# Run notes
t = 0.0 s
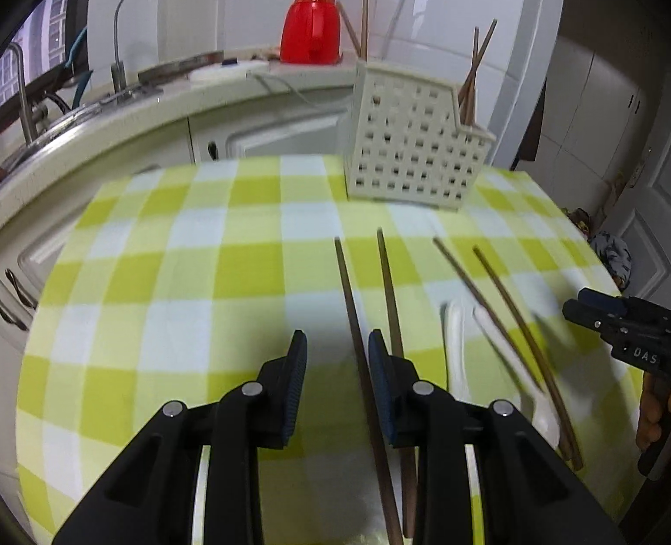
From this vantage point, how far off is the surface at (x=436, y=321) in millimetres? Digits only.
196
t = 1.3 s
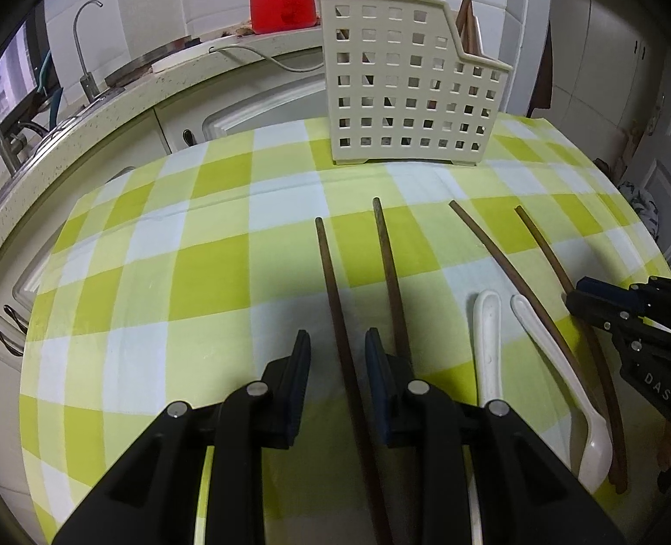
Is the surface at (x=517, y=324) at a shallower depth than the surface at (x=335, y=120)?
yes
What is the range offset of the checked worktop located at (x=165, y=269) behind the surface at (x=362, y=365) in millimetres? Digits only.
38
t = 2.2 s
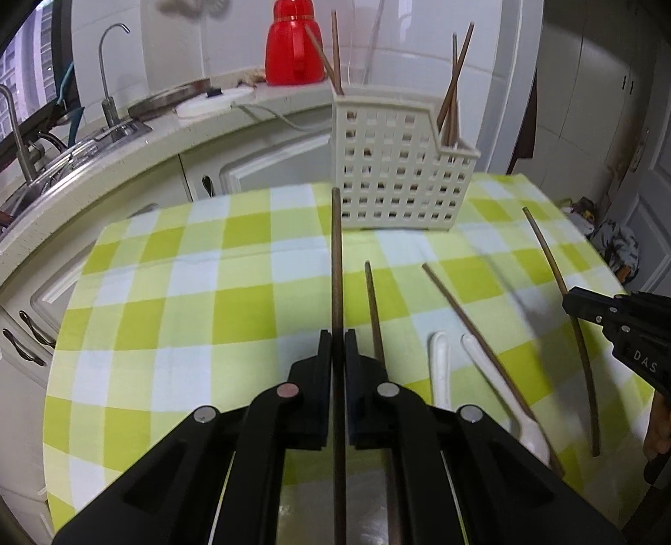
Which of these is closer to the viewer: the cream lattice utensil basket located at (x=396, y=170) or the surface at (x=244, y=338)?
surface at (x=244, y=338)
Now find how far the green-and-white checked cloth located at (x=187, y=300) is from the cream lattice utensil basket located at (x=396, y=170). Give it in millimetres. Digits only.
234
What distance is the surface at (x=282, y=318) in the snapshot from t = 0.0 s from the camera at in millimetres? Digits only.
185
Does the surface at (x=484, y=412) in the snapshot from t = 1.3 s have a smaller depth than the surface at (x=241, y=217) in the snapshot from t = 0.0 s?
yes
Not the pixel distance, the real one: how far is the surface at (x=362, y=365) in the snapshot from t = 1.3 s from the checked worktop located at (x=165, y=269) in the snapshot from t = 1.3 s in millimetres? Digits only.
146
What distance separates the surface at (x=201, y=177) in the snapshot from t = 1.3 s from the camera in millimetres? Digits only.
222
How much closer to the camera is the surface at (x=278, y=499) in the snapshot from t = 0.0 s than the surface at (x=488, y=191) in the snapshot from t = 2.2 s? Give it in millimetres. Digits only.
276
